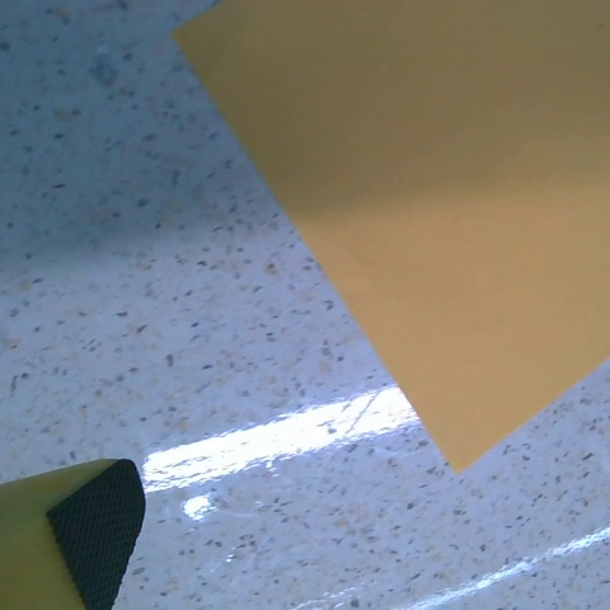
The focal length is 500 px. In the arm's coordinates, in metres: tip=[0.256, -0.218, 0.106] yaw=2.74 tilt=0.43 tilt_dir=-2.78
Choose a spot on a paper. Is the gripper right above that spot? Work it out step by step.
Paper: pixel (512, 178)
Where the gripper would land: (297, 352)
Error right in the picture ≈ 0.086 m
Error up in the picture ≈ 0.064 m
Picture right, in the arm's axes = (cos(yaw), sin(yaw)) = (cos(2.74), sin(2.74)) = (-0.920, 0.391)
Picture up, in the arm's axes = (-sin(yaw), cos(yaw)) = (-0.391, -0.920)
Move = error right · picture right + error up · picture up = 0.086 · (-0.920, 0.391) + 0.064 · (-0.391, -0.920) = (-0.104, -0.025) m
New position = tip + move = (0.256, -0.218) + (-0.104, -0.025) = (0.152, -0.243) m
Length of the move = √((-0.104)² + (-0.025)²) = 0.107 m
Lined up (within 0.02 m)? 0.107 ≥ 0.02, so no
